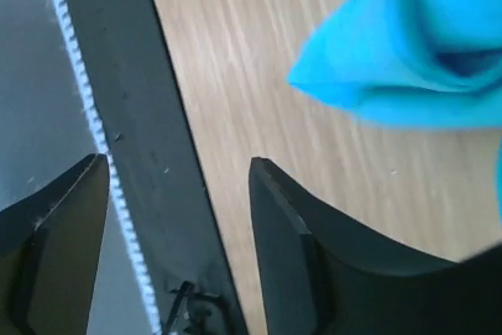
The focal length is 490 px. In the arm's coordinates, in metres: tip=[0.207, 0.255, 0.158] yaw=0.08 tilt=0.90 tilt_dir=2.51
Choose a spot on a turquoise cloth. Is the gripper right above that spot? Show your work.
Turquoise cloth: pixel (456, 35)
Where the gripper would land: (350, 88)
Offset right in the picture ≈ 0.047 m
Offset up in the picture ≈ 0.035 m
Picture right, in the arm's axes = (cos(yaw), sin(yaw)) = (cos(0.08), sin(0.08)) = (0.997, 0.080)
Picture up, in the arm's axes = (-sin(yaw), cos(yaw)) = (-0.080, 0.997)
Move = offset right * picture right + offset up * picture up = 0.047 * (0.997, 0.080) + 0.035 * (-0.080, 0.997) = (0.044, 0.039) m
Goal = tip + move = (0.207, 0.255) + (0.044, 0.039) = (0.251, 0.294) m
Distance to move = sqrt(0.044^2 + 0.039^2) = 0.059 m
Lined up (within 0.02 m)? 0.059 >= 0.02, so no
